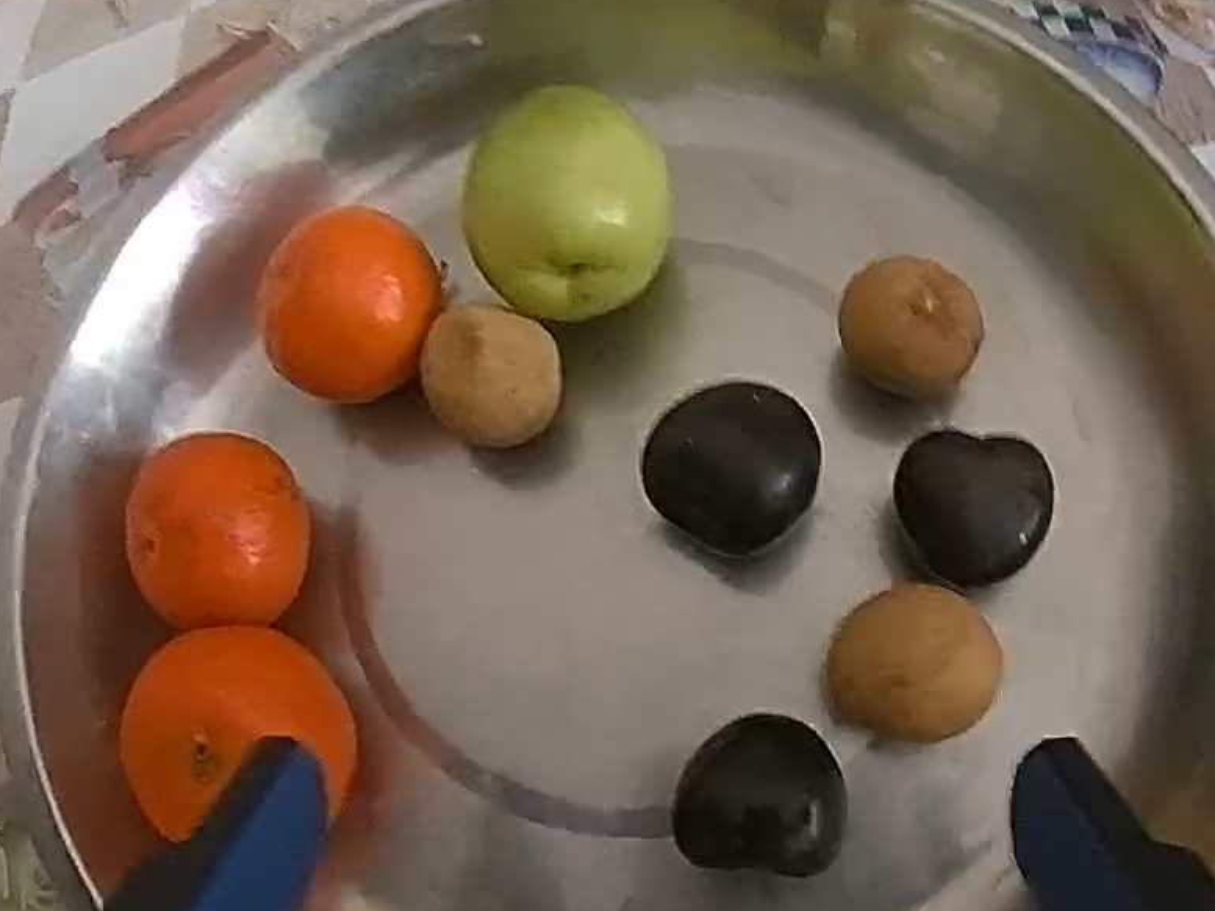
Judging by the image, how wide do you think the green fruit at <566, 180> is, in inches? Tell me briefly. Width-wise, the green fruit at <566, 180> comes in at 1.4 inches.
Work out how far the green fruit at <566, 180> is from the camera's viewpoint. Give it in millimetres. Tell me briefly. The green fruit at <566, 180> is at a depth of 155 millimetres.
